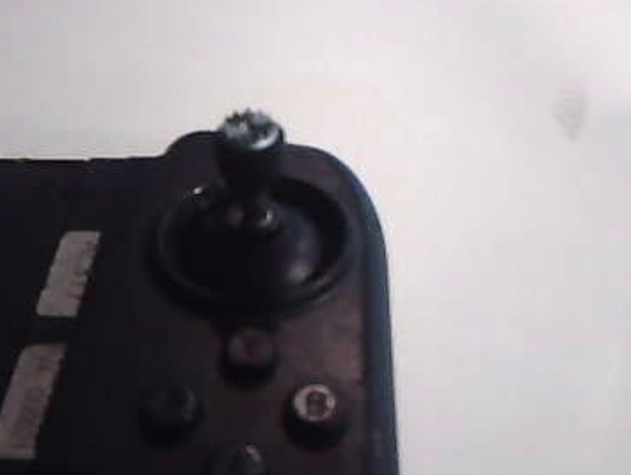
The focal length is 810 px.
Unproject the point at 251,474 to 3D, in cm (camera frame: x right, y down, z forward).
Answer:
(-0.7, 2.5, 8.4)

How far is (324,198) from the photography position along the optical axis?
0.112 m

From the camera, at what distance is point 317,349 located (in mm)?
96

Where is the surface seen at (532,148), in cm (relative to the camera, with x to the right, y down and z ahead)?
(4.8, -2.0, 18.3)

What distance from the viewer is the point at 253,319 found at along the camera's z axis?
9.9cm

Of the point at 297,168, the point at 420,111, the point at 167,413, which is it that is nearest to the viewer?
the point at 167,413

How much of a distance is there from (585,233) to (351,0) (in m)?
0.091

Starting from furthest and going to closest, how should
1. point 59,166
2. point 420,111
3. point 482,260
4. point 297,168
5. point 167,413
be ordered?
point 420,111
point 482,260
point 59,166
point 297,168
point 167,413

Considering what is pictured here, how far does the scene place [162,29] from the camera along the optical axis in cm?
21.0

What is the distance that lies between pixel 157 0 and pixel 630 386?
0.493 feet

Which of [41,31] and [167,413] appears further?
[41,31]

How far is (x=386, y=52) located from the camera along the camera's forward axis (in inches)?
8.01

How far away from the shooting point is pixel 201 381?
0.304 feet

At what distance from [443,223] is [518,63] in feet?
0.180

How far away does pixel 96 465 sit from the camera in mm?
86

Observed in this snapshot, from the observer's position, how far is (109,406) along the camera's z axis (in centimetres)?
9.1

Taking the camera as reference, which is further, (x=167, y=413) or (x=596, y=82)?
(x=596, y=82)

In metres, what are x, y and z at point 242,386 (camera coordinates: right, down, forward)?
(-0.008, 0.017, 0.092)

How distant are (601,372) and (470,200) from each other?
4.6 centimetres

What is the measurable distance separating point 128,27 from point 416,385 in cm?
12.2

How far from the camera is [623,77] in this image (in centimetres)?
19.7

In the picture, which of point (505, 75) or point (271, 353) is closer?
point (271, 353)

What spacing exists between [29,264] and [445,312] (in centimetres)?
7.7
